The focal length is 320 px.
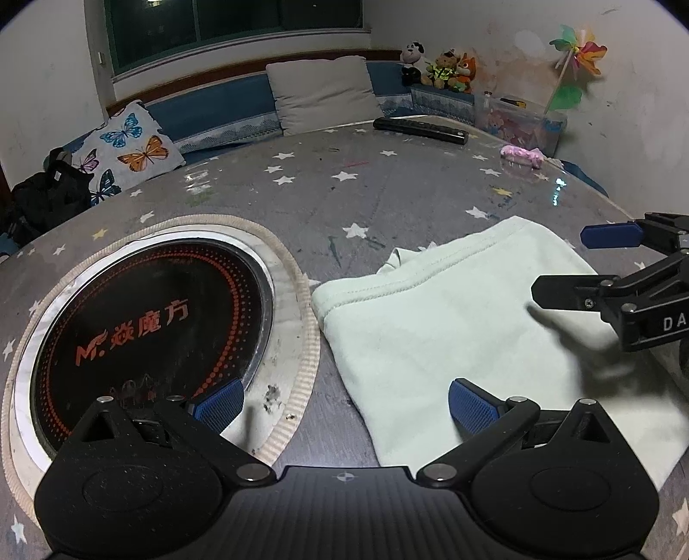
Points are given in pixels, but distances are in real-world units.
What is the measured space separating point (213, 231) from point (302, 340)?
17.0 cm

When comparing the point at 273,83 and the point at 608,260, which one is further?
the point at 273,83

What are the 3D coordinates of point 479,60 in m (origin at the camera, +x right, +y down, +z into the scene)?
(0.784, -1.431, 1.369)

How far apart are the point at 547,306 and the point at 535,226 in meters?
0.087

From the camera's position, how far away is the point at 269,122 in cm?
159.2

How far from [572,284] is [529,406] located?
0.088 m

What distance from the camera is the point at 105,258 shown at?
0.275m

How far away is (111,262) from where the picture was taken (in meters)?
0.271

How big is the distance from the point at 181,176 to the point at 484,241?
423 mm

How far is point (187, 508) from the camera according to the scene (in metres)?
0.044

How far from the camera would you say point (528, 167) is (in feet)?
1.302

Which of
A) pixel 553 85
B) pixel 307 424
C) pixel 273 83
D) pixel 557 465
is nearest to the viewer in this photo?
pixel 557 465

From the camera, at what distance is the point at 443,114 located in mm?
1619

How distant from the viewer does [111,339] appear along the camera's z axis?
0.201m

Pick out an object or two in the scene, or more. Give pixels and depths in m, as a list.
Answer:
- pale green folded garment [452, 328]: 0.169 m
- round black induction cooktop [147, 319]: 0.215 m
- black remote [420, 129]: 0.468 m

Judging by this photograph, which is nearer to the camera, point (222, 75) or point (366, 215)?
point (366, 215)

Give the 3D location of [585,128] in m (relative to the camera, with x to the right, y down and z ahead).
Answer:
(1.135, -0.821, 1.029)

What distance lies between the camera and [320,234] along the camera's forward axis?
272mm
